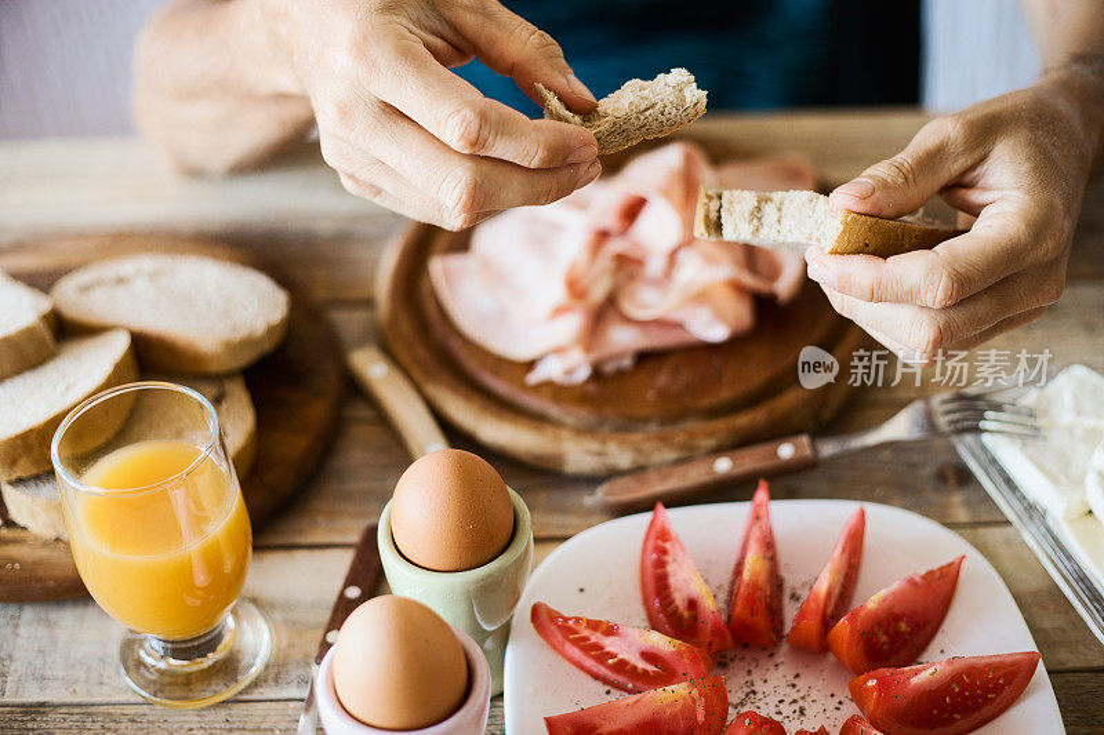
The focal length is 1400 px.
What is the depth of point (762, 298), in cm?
71.1
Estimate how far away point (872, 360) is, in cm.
67.3
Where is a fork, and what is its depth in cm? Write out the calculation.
Pixel: (819, 448)
Edge pixels: (595, 494), (1026, 407)
Apparent span = √((1026 - 595)² + (494 - 407)²) = 440 px
Physical span ≈ 19.3 cm
Distance from the camera = focal length · physical span / apparent span = 1400 · 19.3 / 440 = 61.4 cm
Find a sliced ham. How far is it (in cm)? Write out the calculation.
Pixel: (617, 269)
Edge pixels: (449, 313), (813, 184)
Apparent span = √((813 - 449)² + (313 - 184)²) = 386 px
Physical span ≈ 19.0 cm
Distance from the camera = focal length · physical span / apparent span = 1400 · 19.0 / 386 = 68.9 cm
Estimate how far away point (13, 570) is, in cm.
57.3
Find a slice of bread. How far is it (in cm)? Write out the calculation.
Pixel: (807, 225)
Edge pixels: (697, 211), (959, 233)
Apparent span = √((959 - 697)² + (233 - 211)²) = 263 px
Physical span ≈ 10.1 cm
Distance from the camera = focal length · physical span / apparent span = 1400 · 10.1 / 263 = 53.8 cm
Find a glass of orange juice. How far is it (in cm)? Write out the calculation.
Pixel: (162, 541)
Edge pixels: (120, 386), (211, 703)
Apparent span = √((211 - 120)² + (703 - 386)²) = 330 px
Physical span ≈ 12.2 cm
Distance from the camera = focal length · physical span / apparent span = 1400 · 12.2 / 330 = 51.8 cm
